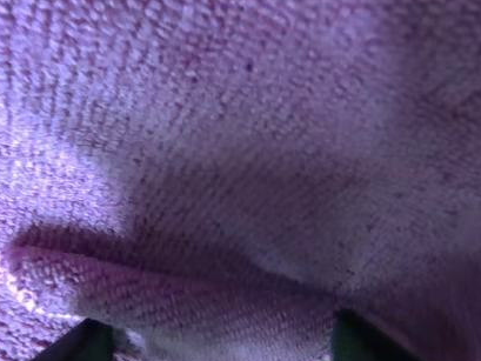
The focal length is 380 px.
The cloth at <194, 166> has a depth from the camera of seven centimetres.
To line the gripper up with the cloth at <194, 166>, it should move zero centimetres to the left and five centimetres up.
